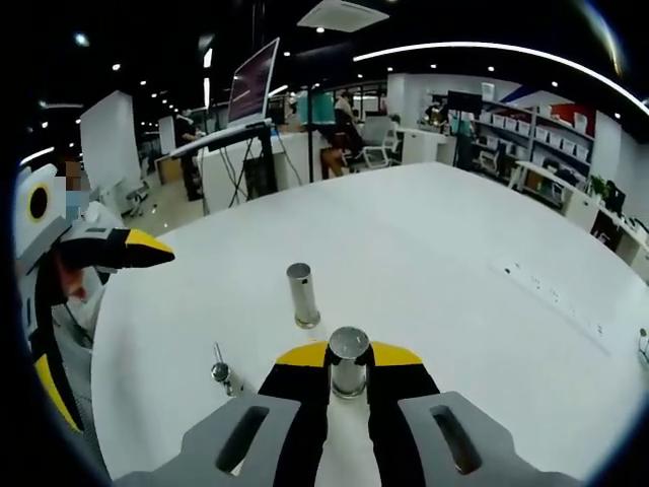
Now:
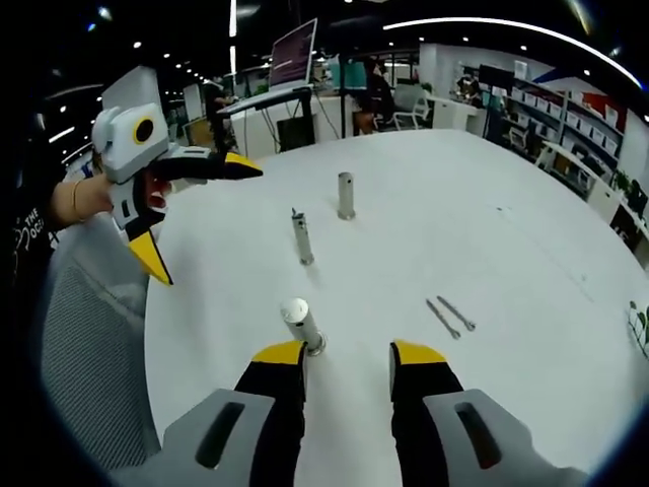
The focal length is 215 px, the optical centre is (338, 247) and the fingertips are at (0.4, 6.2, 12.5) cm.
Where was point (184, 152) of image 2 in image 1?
[85, 231]
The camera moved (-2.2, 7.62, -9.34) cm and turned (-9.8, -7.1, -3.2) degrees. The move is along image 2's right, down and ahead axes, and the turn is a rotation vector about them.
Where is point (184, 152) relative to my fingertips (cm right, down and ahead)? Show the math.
Match in image 1: (85, 231)
Lens distortion: too large to triangulate
Depth by eye ≈ 18.0 cm
Right of the camera ≈ -17.7 cm
Down from the camera ≈ -10.8 cm
From the fingertips = (right, down, depth) − fingertips = (-17.7, -10.8, 18.0) − (0.4, 6.2, 12.5) = (-18.1, -17.0, 5.5) cm
Is that point where the fingertips would close? no
